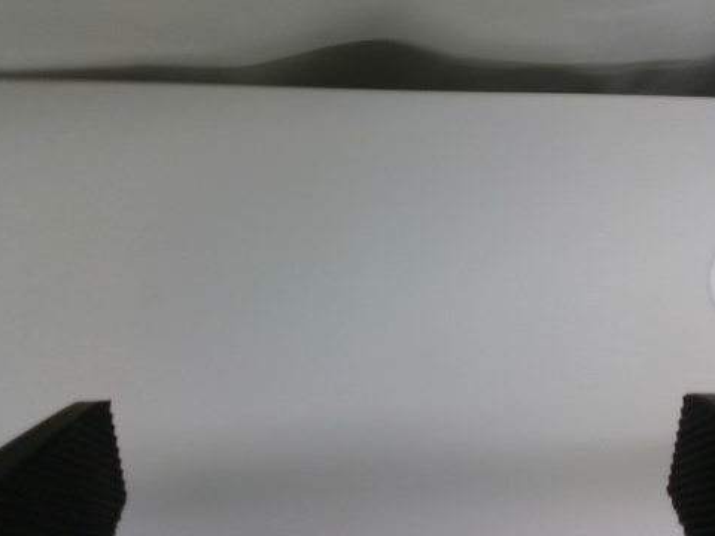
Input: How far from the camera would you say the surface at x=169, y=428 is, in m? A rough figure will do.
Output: 0.34 m
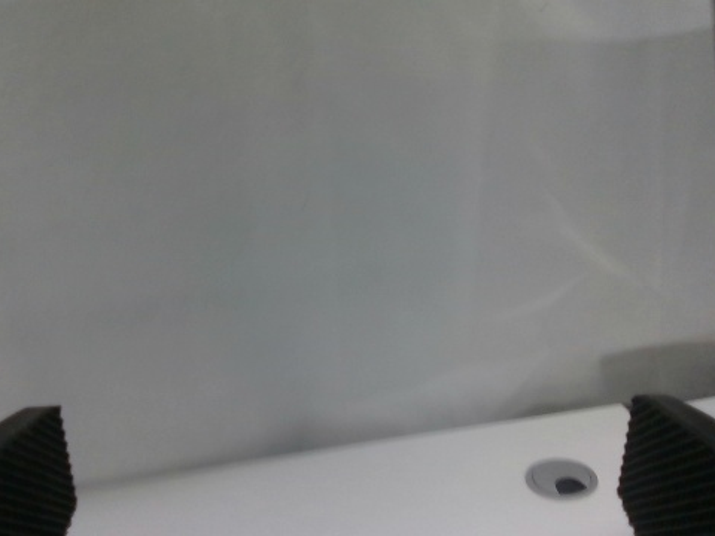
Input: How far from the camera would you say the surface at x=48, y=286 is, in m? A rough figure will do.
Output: 0.57 m
